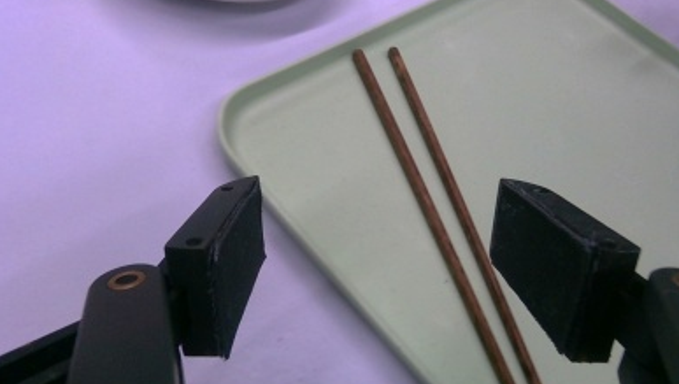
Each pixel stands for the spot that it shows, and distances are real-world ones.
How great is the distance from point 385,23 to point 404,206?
136 mm

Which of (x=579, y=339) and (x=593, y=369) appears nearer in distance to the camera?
(x=579, y=339)

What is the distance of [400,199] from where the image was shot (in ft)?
0.655

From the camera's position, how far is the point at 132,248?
0.525 ft

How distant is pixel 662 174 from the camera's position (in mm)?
260

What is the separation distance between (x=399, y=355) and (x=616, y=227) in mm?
164

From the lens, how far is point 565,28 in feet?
1.081

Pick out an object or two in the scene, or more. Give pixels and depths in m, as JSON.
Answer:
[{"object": "sticks", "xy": [437, 228], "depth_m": 0.193}, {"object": "tray", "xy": [583, 120], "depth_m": 0.271}]

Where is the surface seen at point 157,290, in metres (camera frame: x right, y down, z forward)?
(-0.032, 0.017, 0.067)

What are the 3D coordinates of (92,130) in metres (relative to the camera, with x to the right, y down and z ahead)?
(-0.120, -0.030, 0.184)

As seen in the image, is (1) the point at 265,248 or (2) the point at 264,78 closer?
(1) the point at 265,248

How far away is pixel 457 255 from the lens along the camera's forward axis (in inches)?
7.47

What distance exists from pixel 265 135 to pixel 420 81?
11.3 cm

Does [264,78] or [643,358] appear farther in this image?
[264,78]

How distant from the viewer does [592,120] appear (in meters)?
0.273

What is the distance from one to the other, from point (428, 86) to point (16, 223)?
228 millimetres

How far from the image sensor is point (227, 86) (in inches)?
8.47

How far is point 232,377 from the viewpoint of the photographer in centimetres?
14.4
